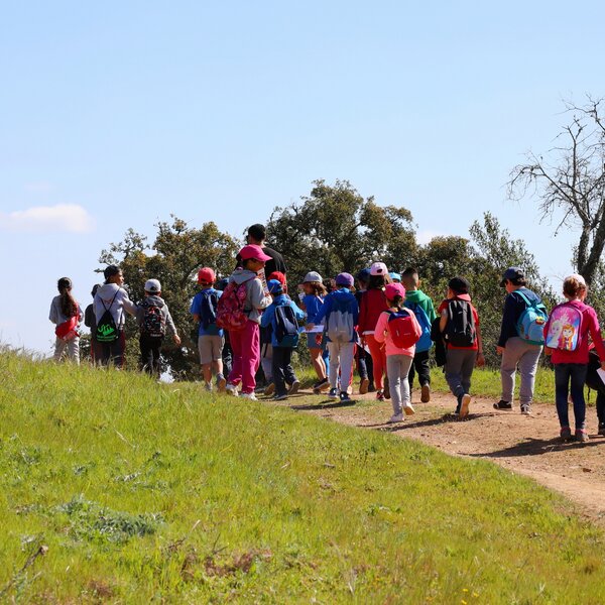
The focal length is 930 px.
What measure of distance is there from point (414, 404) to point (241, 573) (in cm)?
1014

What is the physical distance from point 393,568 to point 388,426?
7.28 m

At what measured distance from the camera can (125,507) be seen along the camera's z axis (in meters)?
6.20

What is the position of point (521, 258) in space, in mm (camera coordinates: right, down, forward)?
(7593, -1519, 32156)

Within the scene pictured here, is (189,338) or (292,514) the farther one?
(189,338)

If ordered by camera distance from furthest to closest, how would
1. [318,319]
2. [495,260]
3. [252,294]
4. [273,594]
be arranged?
[495,260]
[318,319]
[252,294]
[273,594]

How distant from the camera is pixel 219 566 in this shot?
5.37 m

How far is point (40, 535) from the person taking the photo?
17.6 ft

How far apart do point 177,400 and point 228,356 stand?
6774 mm

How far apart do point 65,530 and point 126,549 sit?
47cm

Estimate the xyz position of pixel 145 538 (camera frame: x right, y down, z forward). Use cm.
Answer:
(-94, 142, 559)

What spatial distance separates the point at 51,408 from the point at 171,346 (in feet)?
123

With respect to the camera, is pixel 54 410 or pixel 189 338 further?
pixel 189 338

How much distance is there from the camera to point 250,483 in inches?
281

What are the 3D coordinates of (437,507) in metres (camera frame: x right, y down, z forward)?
(1.17, 1.79, 8.10)

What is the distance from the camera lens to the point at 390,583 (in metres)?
5.60

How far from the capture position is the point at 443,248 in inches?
2275

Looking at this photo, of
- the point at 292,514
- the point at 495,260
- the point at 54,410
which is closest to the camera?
the point at 292,514

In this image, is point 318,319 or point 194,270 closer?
point 318,319

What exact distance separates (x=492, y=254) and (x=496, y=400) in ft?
55.7

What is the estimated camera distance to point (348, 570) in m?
5.61

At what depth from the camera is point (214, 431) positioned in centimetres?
900

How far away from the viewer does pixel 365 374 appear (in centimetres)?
1748
